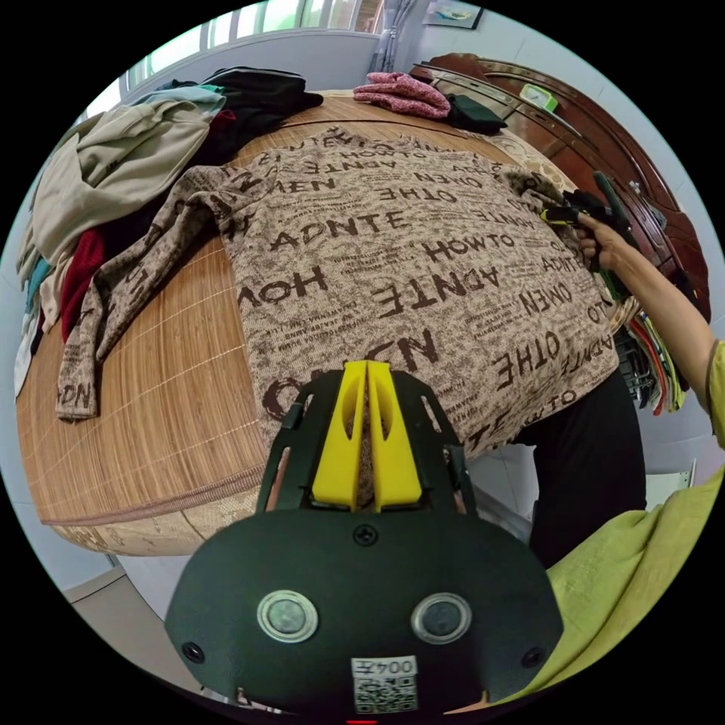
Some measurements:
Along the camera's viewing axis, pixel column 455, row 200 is 31.9 cm out.
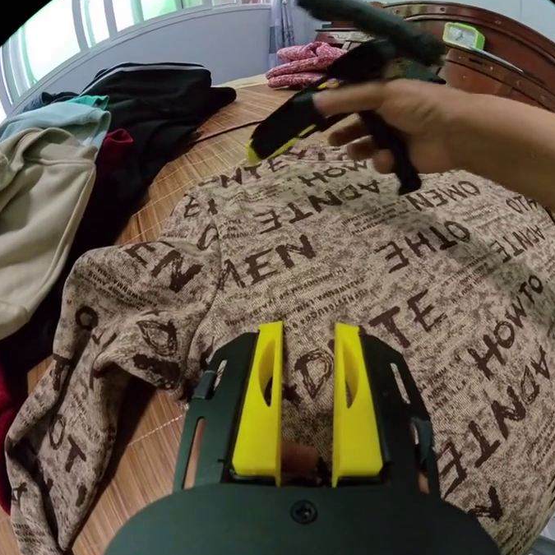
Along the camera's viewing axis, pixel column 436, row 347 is 17.8 cm out.
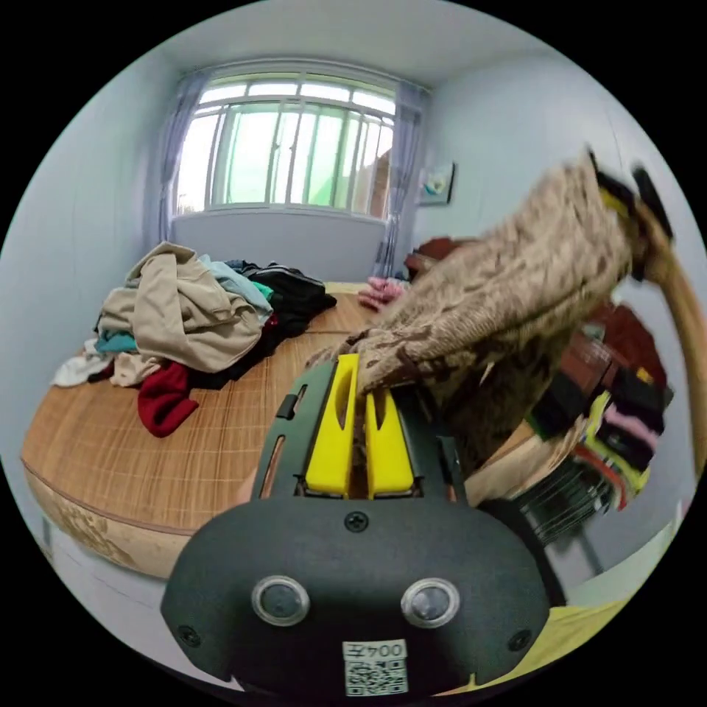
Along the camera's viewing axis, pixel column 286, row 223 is 218.5 cm out.
